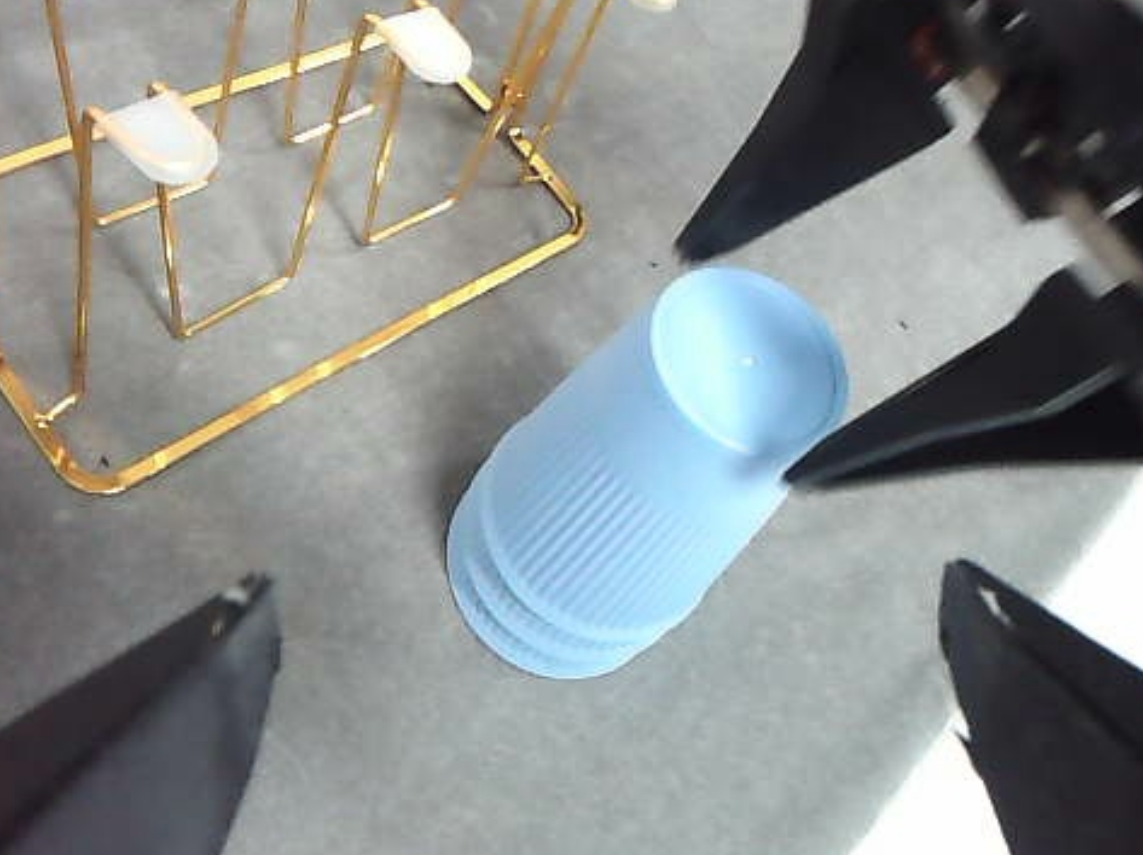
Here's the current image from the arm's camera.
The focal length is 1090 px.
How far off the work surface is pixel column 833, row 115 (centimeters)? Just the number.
20

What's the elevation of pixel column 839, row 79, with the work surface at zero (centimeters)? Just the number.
21

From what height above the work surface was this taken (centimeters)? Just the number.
36

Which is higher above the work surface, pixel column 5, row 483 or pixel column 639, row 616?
pixel column 639, row 616

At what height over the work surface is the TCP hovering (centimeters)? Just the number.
25

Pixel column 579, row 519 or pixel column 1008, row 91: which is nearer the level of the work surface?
pixel column 579, row 519

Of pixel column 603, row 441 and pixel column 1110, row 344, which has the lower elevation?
pixel column 603, row 441

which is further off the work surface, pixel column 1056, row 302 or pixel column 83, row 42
pixel column 1056, row 302

